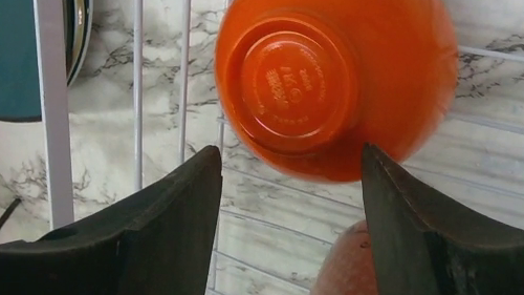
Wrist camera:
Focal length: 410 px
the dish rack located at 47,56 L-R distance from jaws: left 8.8 cm
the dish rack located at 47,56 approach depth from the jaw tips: 2.7 cm
